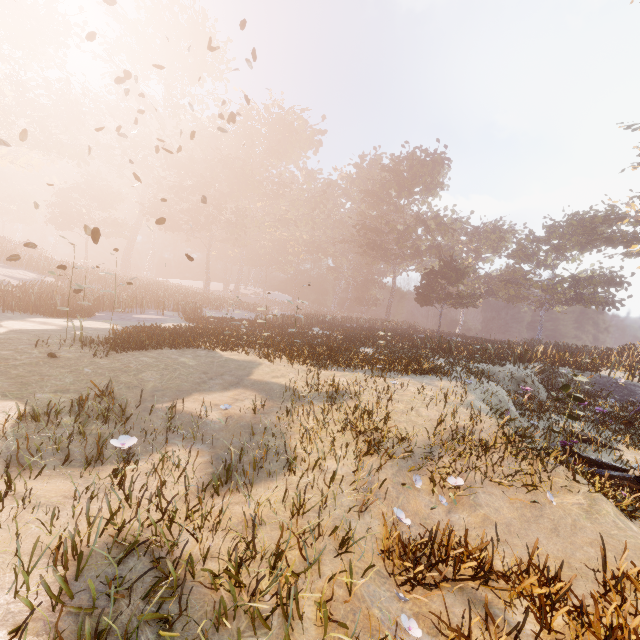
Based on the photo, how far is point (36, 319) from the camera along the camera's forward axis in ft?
46.4

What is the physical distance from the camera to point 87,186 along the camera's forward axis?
144ft

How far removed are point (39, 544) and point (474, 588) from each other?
14.6 ft

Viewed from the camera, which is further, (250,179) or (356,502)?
(250,179)

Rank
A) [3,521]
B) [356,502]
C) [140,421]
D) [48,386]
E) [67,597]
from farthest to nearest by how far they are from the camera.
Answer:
[48,386] > [140,421] > [356,502] > [3,521] > [67,597]

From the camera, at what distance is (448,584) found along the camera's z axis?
3340mm

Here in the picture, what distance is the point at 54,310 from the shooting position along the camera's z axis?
15.4 m

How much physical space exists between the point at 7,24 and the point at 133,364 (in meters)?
43.6

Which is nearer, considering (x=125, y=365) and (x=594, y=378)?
(x=125, y=365)

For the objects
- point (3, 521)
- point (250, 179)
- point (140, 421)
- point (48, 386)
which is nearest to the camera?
point (3, 521)

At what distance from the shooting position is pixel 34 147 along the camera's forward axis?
3409cm

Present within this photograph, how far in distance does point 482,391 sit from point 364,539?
7429 millimetres

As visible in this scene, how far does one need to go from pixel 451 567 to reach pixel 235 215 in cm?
4551

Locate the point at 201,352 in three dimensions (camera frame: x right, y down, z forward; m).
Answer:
(-4.14, 1.14, 11.19)

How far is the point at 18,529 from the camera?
10.4ft

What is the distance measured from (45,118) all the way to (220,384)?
40056 mm

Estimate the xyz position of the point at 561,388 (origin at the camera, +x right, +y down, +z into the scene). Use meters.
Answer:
(5.53, 1.57, 7.33)

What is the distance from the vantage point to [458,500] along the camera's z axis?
5055 mm

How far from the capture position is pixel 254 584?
9.66 feet

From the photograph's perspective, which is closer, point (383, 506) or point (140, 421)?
point (383, 506)

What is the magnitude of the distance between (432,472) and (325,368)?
5.88m

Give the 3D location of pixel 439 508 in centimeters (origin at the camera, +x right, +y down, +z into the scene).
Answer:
(187, 294, 500)

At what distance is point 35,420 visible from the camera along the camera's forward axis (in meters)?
5.12
